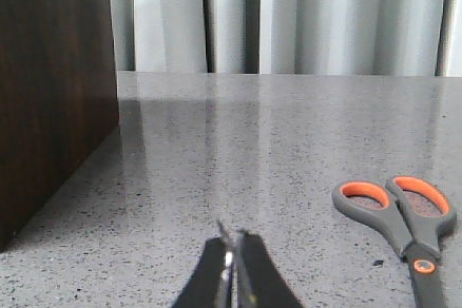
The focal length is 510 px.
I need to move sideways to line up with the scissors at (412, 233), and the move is one hundred eleven millimetres to the right.
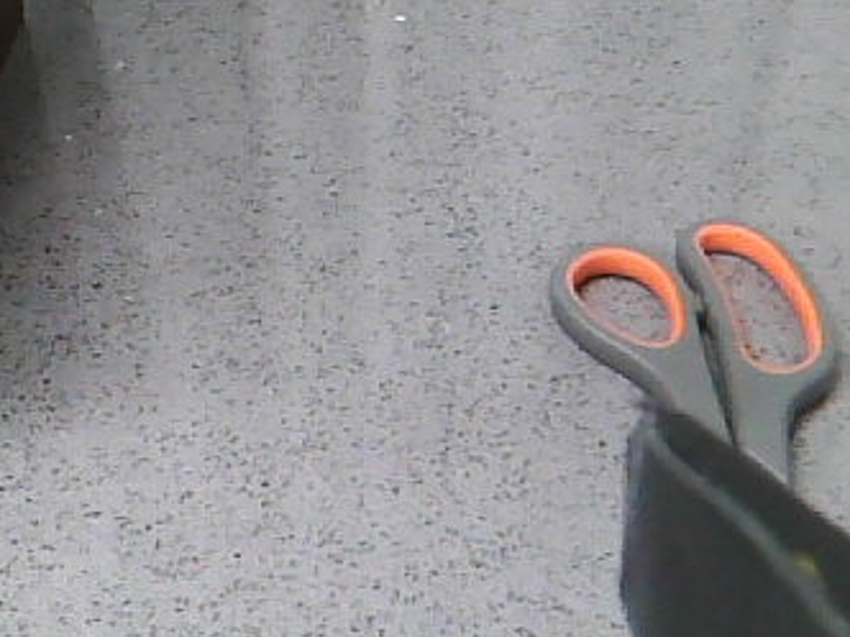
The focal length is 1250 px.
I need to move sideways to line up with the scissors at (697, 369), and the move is one hundred twenty millimetres to the right.
